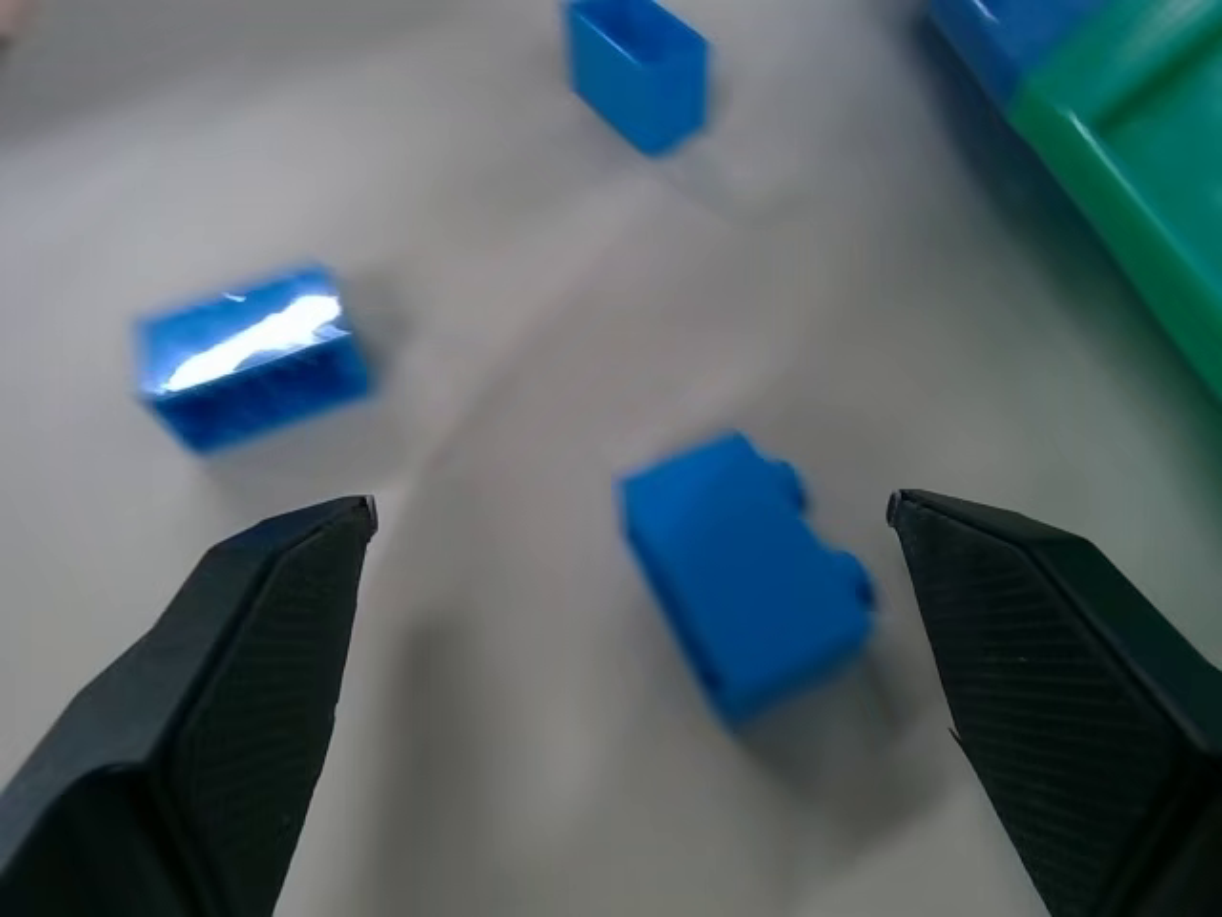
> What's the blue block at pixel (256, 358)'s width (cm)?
3.3 cm.
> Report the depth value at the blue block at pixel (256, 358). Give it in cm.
11.8 cm.
